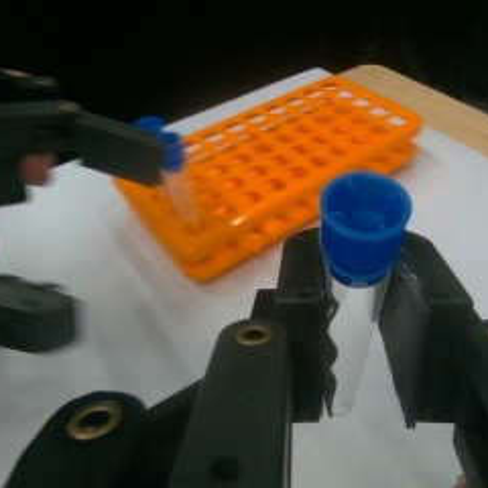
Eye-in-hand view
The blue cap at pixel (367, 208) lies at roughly 0.084 m from the camera.
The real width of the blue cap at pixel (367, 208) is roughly 0.014 m.
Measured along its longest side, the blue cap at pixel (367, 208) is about 0.021 m.
